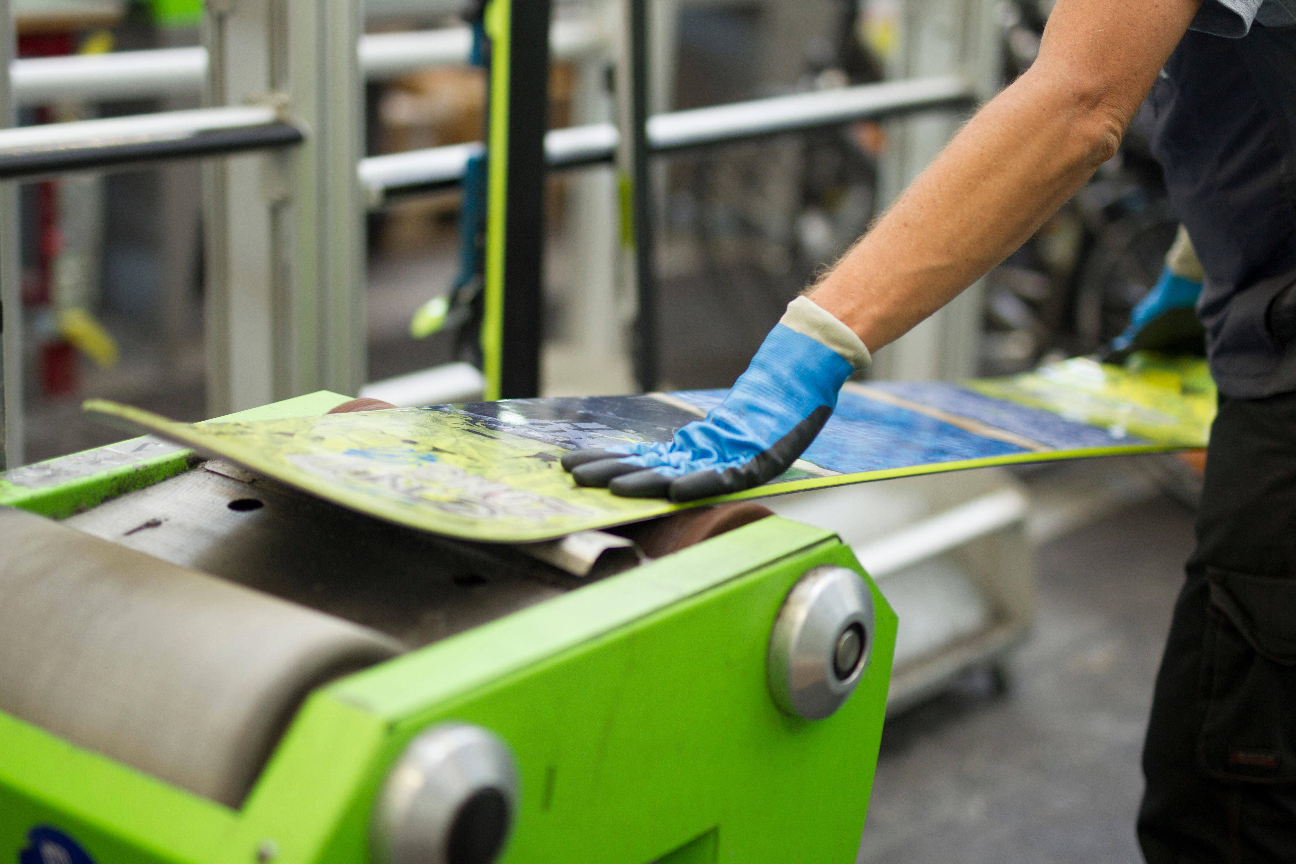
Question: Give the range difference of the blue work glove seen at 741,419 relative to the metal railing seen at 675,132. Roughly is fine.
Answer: Approx. -3 ft

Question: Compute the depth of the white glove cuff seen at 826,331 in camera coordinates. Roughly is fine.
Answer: Approx. 5 ft

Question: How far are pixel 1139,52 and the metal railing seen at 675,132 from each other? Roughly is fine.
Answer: Approx. 4 ft

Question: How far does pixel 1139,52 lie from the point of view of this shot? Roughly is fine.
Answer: Approx. 5 ft

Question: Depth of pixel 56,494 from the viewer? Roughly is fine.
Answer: Approx. 5 ft

